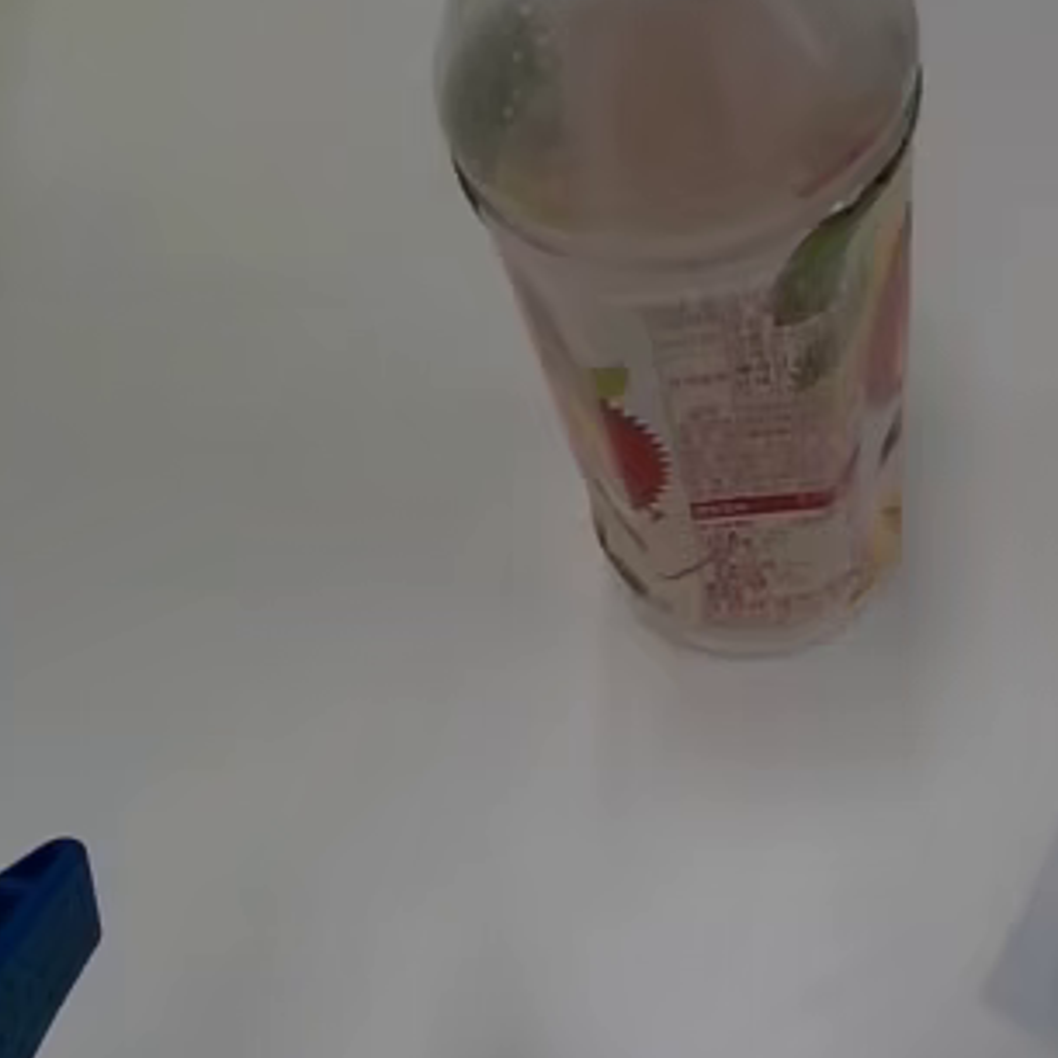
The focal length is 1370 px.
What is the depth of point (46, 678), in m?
0.331
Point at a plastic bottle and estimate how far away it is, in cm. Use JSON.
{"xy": [685, 98], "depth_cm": 16.8}
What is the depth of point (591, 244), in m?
0.183
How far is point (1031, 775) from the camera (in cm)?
28.5
